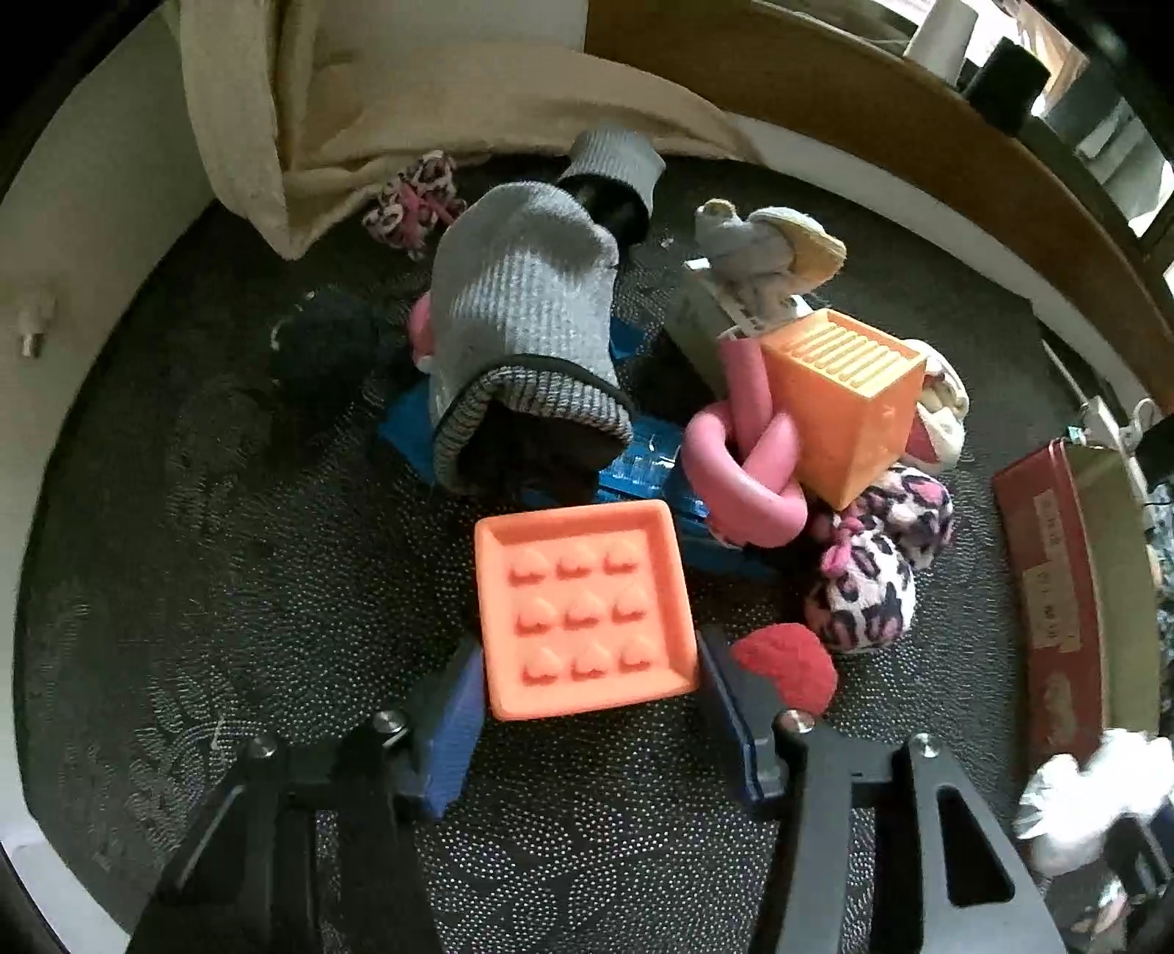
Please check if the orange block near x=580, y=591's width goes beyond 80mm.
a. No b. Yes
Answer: a
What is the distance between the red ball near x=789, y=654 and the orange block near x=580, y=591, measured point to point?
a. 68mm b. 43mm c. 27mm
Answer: a
